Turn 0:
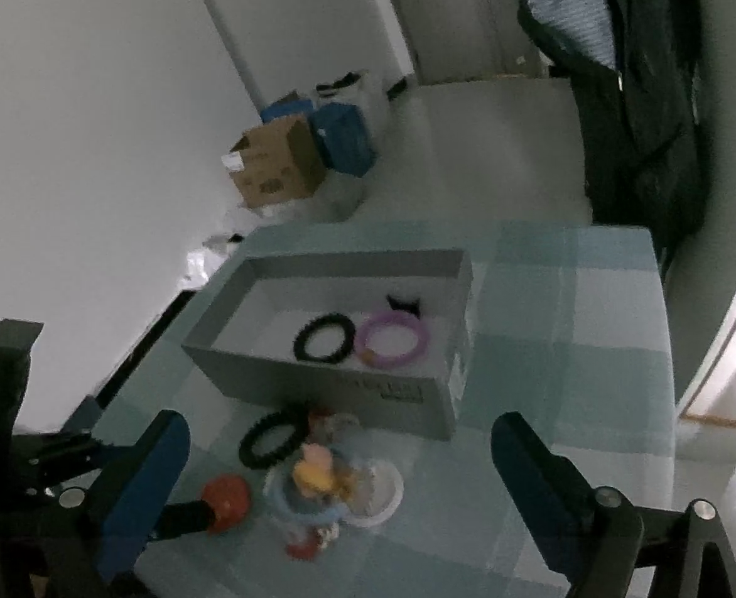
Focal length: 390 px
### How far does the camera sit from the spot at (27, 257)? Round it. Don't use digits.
Seventy centimetres.

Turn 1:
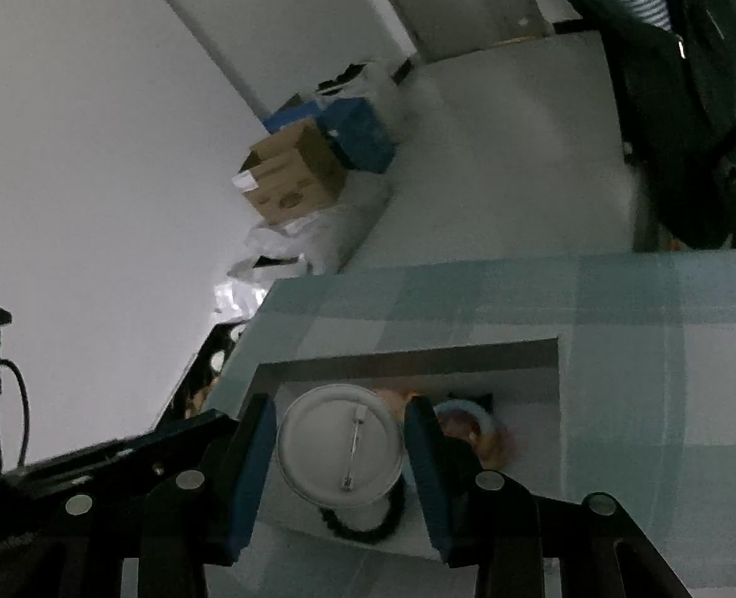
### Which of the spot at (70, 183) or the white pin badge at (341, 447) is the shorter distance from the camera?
The white pin badge at (341, 447).

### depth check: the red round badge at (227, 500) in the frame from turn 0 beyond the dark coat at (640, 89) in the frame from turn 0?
No.

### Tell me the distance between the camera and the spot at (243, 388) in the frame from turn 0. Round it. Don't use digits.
Twenty-six centimetres.

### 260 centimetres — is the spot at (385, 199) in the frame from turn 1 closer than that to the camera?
Yes.

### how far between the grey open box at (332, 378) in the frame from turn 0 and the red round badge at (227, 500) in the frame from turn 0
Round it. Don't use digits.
Eleven centimetres.

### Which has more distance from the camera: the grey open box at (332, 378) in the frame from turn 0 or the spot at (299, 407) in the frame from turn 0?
The spot at (299, 407) in the frame from turn 0.

